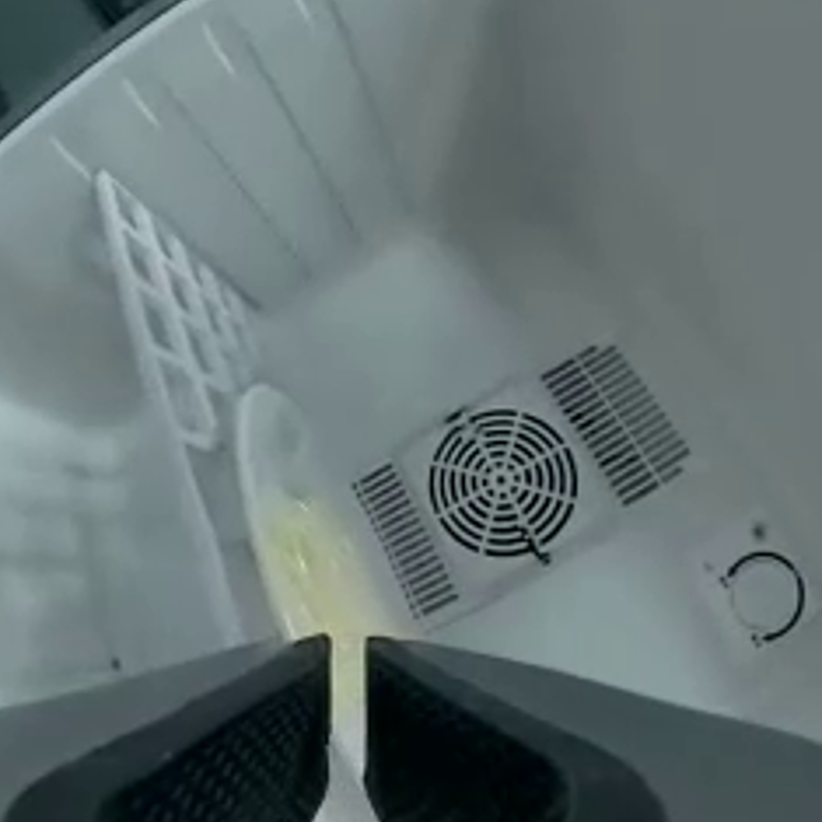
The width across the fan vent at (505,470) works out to 3 inches.
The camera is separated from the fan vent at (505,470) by 11 inches.
